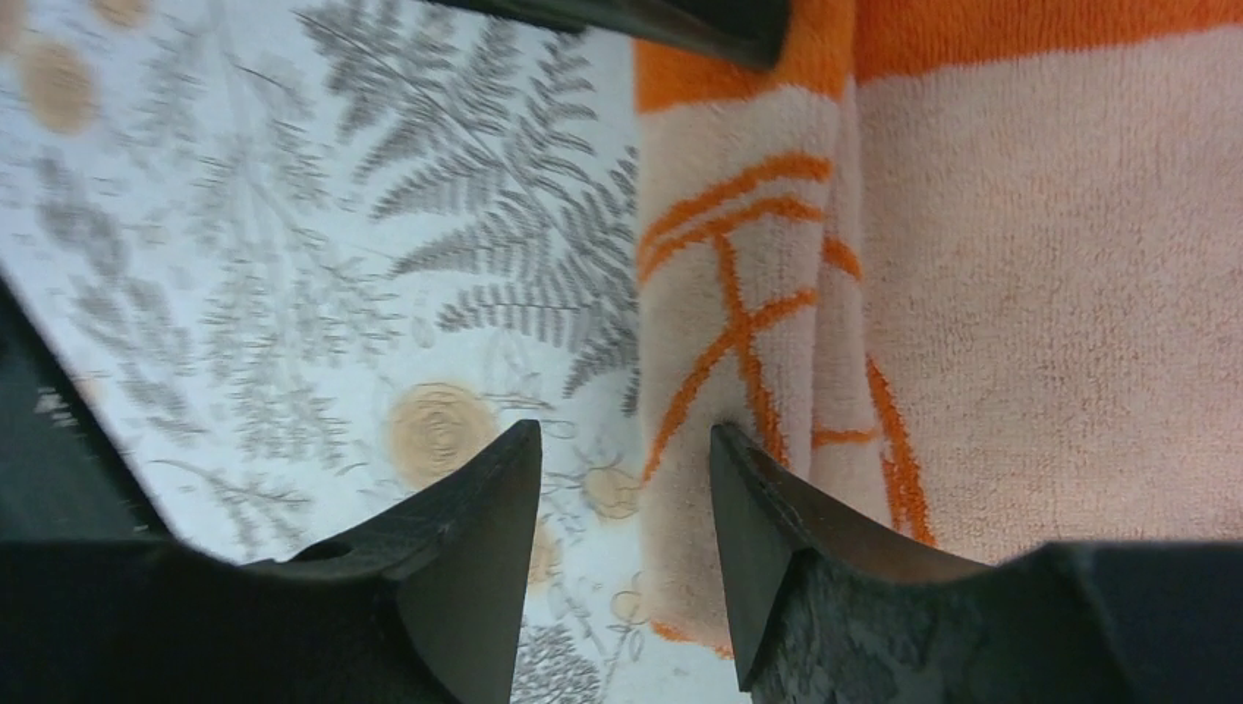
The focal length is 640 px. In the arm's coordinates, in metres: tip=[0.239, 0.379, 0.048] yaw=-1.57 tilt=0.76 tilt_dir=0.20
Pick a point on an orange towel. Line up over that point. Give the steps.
Orange towel: at (938, 260)
Going straight down, the gripper lands at: (630, 424)
Error right in the image ≈ 0.073 m
Error up in the image ≈ 0.040 m
Image right, in the arm's axes = (cos(yaw), sin(yaw)) = (cos(-1.57), sin(-1.57)) = (0.001, -1.000)
Image up, in the arm's axes = (-sin(yaw), cos(yaw)) = (1.000, 0.001)
Move = error right * image right + error up * image up = 0.073 * (0.001, -1.000) + 0.040 * (1.000, 0.001) = (0.040, -0.073) m
New position = tip + move = (0.239, 0.379) + (0.040, -0.073) = (0.279, 0.306) m
Length of the move = sqrt(0.040^2 + (-0.073)^2) = 0.083 m
Lined up to begin with (within 0.02 m)? 0.083 >= 0.02, so no
